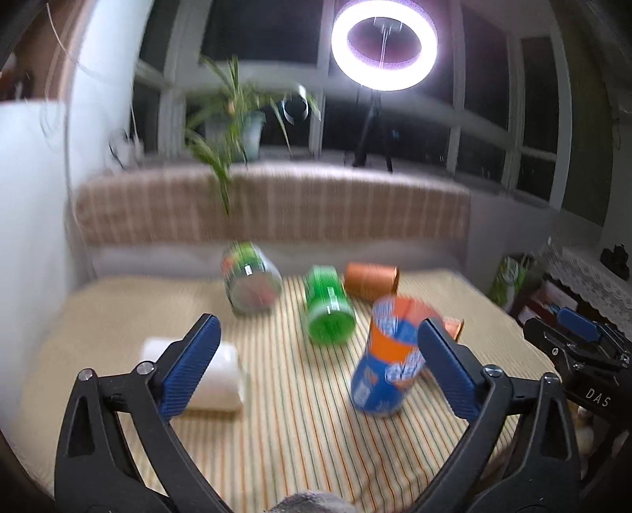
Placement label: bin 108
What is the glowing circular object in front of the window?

It is a ring light mounted on a stand.

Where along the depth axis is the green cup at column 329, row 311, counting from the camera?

That's 288 millimetres.

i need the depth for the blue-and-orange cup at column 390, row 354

175 millimetres, roughly.

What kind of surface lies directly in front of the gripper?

It is a surface covered with a striped, light-coloured cloth.

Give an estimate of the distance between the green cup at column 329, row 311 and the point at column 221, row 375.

It's about 150 millimetres.

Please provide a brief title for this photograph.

Robot Gripper Before a Cluttered Table

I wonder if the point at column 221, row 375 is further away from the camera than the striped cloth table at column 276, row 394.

no

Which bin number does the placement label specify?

The placement label specifies bin 108.

